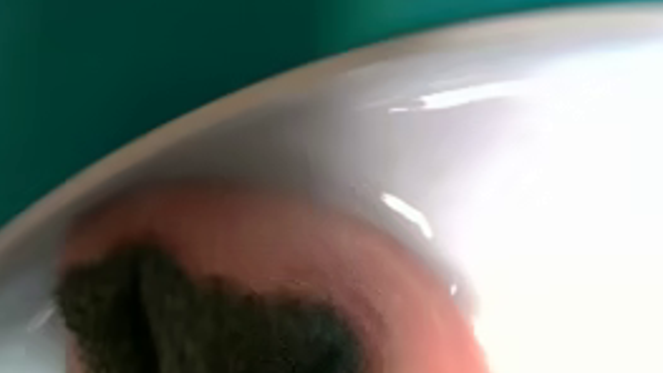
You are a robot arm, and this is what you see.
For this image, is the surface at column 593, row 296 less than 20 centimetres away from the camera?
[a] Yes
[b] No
[a]
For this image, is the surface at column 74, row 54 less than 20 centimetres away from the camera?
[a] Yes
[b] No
[a]
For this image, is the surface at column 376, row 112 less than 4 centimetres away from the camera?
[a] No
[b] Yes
[a]
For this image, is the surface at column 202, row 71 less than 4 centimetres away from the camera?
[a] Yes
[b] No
[b]
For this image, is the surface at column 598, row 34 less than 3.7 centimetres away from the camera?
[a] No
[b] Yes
[a]
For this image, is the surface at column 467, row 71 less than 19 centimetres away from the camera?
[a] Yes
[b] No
[a]
